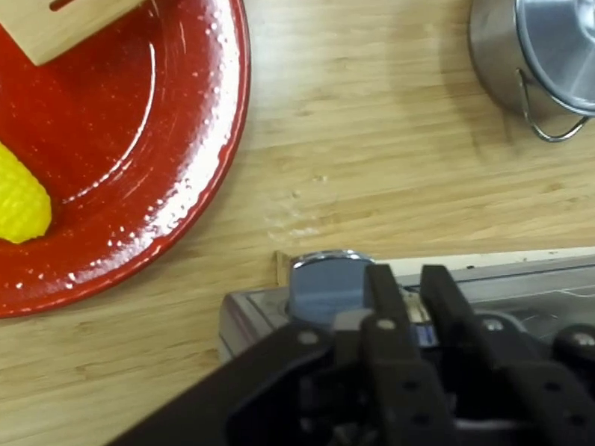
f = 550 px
Query: Of the two, the surface at (376, 188) and the surface at (144, 7), which is closest to the camera?
Result: the surface at (144, 7)
Query: Relative to the camera, is the surface at (91, 221) farther off than the surface at (295, 335)? (Y/N)
Result: Y
Query: The surface at (474, 224) and the surface at (231, 80): which of them is farther from the lens?
Result: the surface at (474, 224)
Query: How far does the camera sit from the surface at (300, 296)? [inches] A rough figure will do.
Result: 8 in
Query: Say how far the surface at (231, 80) is from the surface at (300, 296). [inches] A rough figure will do.
Result: 5 in
Query: How far off is the surface at (295, 335) from the surface at (376, 188)? [inches] A rough figure will do.
Result: 9 in
